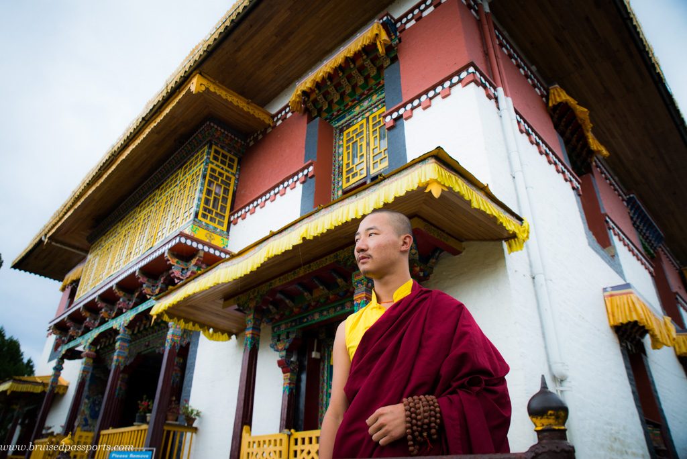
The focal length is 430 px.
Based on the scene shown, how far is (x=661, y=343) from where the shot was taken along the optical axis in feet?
18.6

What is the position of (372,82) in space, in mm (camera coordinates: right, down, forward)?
(437, -2247, 6523)

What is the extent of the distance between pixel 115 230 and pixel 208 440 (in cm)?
622

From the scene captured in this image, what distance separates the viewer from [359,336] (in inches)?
71.5

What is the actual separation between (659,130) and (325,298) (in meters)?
7.51

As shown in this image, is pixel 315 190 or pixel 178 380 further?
pixel 178 380

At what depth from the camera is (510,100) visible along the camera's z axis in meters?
5.28

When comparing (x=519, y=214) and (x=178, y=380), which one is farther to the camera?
(x=178, y=380)

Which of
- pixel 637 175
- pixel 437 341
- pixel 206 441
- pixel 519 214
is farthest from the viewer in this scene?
pixel 637 175

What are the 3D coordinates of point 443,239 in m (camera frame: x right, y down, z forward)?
(0.93, 0.09, 3.97)

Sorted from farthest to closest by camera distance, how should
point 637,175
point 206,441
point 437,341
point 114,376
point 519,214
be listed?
point 637,175, point 114,376, point 206,441, point 519,214, point 437,341

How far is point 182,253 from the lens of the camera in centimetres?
690

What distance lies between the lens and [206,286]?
477 cm

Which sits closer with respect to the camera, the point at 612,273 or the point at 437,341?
the point at 437,341

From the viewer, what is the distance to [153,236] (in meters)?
8.08

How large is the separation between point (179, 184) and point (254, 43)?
2993mm

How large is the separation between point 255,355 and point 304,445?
1.35 metres

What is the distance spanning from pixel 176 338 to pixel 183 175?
3.40 metres

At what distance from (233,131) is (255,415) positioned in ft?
17.3

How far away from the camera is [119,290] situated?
794 cm

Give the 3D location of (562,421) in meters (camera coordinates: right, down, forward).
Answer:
(0.54, 0.48, 1.06)

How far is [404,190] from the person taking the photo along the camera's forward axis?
3221 mm

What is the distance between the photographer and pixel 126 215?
10039 millimetres
